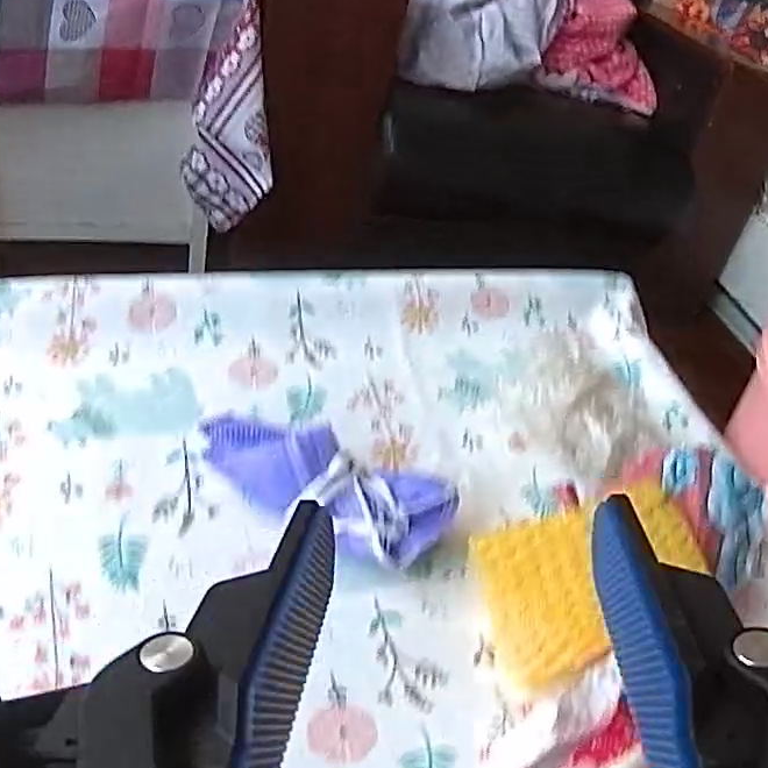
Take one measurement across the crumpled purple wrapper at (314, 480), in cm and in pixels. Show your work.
Actual size: about 10.2 cm
Endpoints: (200, 429), (441, 537)
Apparent size = sqrt((441 - 200)^2 + (537 - 429)^2) = 264 px
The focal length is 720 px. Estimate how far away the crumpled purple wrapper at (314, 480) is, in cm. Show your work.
Distance from the camera = focal length * actual size / apparent size = 720 * 10.2 / 264 = 27.8 cm
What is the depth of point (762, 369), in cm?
37.7
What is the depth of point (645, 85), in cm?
126.1
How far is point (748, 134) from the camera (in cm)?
116.9
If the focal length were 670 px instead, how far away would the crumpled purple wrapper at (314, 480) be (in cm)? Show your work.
Distance from the camera = focal length * actual size / apparent size = 670 * 10.2 / 264 = 25.9 cm
